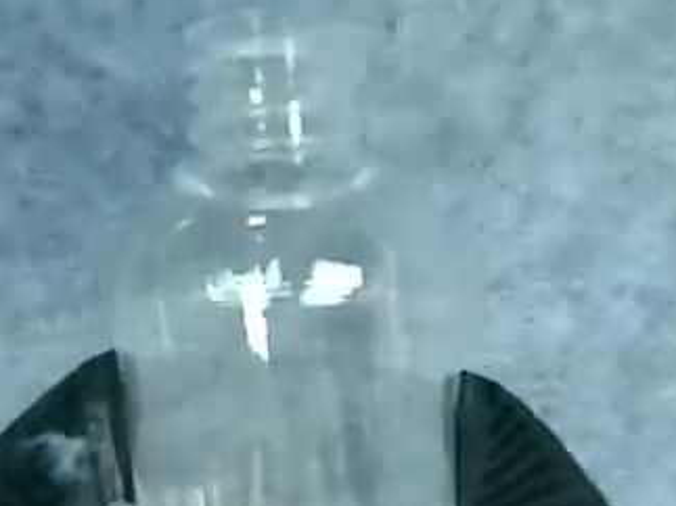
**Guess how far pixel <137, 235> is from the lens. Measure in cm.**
That's 12.7 cm.

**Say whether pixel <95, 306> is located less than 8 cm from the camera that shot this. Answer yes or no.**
No

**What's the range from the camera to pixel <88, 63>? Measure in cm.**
Estimated at 12.0 cm.

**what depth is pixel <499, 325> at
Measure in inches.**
The depth is 5.4 in.

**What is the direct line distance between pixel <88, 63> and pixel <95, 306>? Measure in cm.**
It's about 3.5 cm.

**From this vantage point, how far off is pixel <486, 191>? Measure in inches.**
Roughly 5.1 in.

